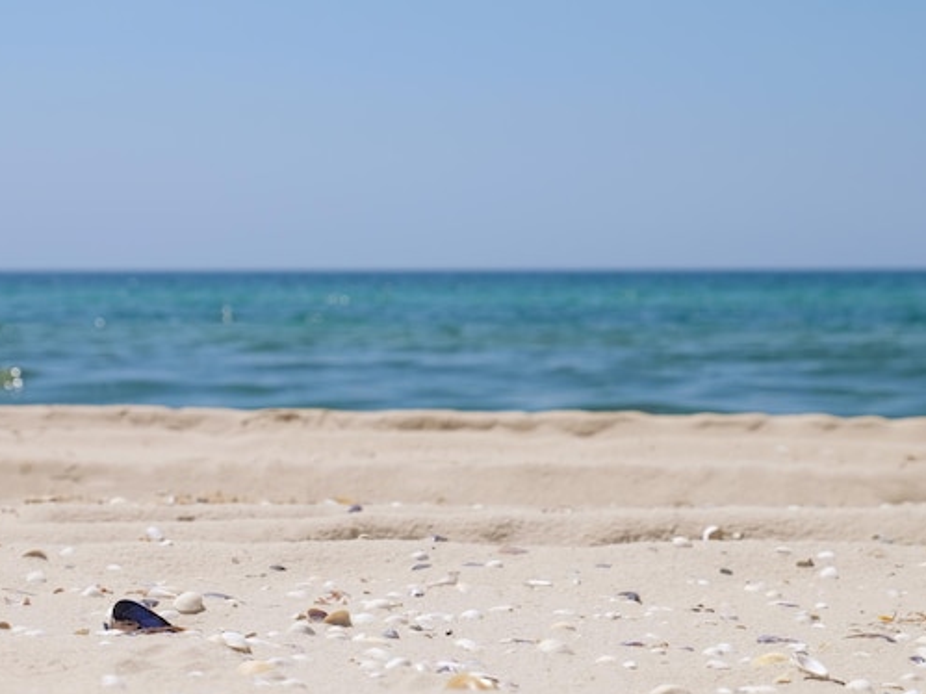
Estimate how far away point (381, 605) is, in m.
3.229
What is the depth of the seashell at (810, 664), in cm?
267.2
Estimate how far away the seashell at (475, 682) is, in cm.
229.5
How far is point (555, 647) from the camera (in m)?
2.832
